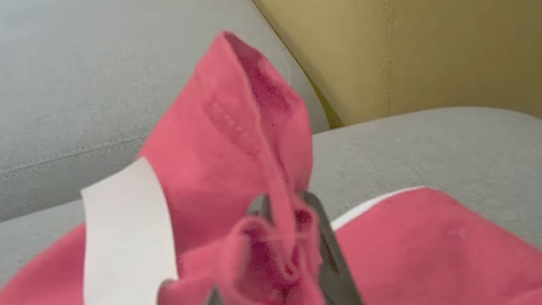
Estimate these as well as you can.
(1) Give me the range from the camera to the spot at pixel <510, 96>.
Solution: Around 19.7 inches.
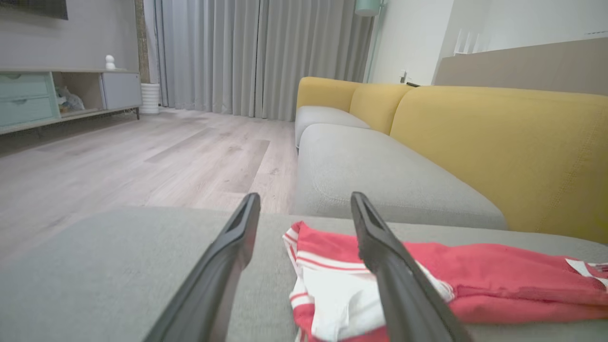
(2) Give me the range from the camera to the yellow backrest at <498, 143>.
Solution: Around 29.2 inches.
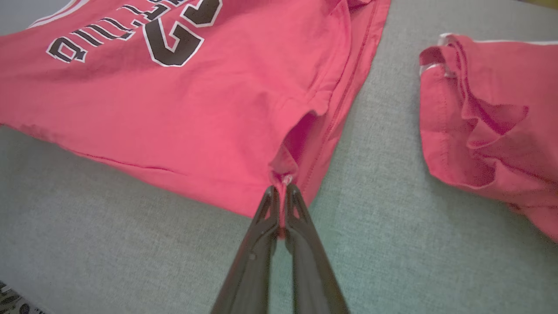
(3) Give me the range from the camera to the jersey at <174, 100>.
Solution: Around 6.8 inches.
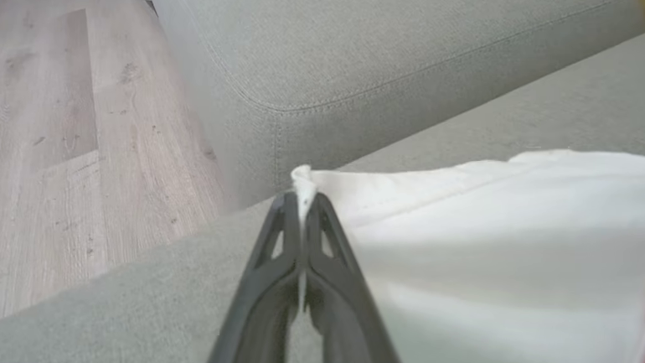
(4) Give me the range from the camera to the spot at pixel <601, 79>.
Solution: Around 12.8 inches.
